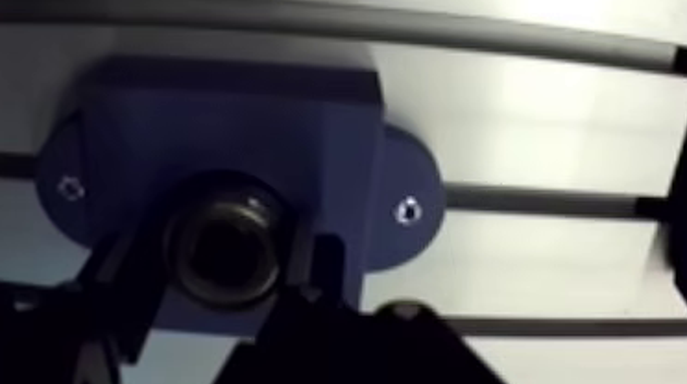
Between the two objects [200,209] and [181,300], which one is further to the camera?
[181,300]

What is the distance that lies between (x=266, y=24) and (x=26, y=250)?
109 mm

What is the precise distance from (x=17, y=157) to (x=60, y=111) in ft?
0.09

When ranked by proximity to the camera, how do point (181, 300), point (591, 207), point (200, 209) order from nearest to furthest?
point (200, 209) < point (181, 300) < point (591, 207)

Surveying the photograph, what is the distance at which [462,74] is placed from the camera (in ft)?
0.62

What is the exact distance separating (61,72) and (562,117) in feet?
0.47

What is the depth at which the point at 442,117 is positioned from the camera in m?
0.20

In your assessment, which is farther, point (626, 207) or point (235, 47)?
point (626, 207)

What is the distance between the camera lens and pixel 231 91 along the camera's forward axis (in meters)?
0.17

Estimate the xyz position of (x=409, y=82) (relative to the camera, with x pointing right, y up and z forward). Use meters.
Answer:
(0.018, 0.030, 0.191)

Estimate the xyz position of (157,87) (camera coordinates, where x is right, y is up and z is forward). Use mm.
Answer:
(-45, 25, 166)

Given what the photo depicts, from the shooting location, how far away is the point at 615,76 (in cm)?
19.0

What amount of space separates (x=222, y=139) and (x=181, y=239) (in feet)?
0.09

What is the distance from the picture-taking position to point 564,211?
0.21 meters

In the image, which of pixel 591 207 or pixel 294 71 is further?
pixel 591 207

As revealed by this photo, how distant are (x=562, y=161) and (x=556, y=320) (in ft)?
0.22

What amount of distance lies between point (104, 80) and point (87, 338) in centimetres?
7.6

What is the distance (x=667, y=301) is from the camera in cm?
23.0

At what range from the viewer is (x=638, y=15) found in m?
0.18

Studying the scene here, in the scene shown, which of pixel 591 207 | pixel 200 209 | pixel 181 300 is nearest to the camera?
pixel 200 209

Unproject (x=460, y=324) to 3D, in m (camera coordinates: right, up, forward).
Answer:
(0.040, -0.045, 0.239)

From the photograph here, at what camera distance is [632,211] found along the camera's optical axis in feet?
0.71

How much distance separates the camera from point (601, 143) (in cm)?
20.0
